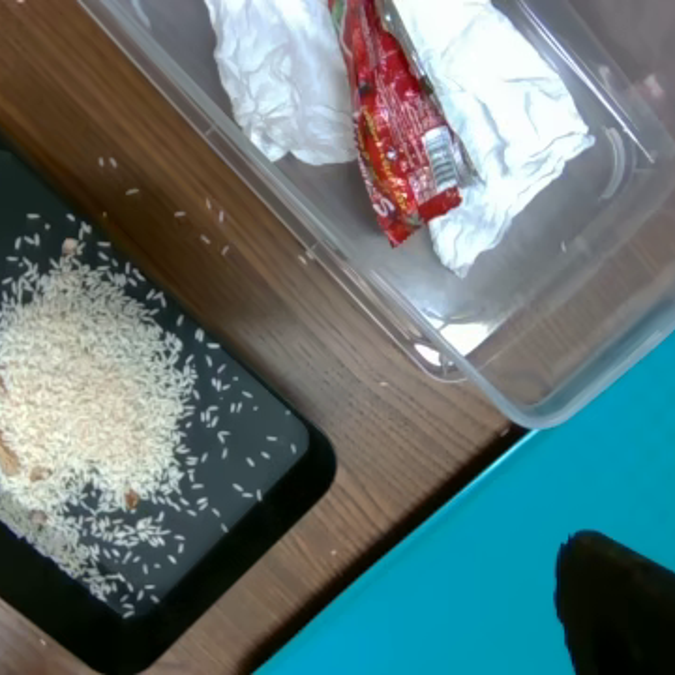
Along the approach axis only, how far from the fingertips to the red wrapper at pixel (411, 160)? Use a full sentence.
The along-axis distance from the fingertips to the red wrapper at pixel (411, 160) works out to 0.256 m.

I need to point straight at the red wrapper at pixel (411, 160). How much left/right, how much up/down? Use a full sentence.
Centering the claw on the red wrapper at pixel (411, 160) means moving it 0.074 m to the right and 0.016 m up.

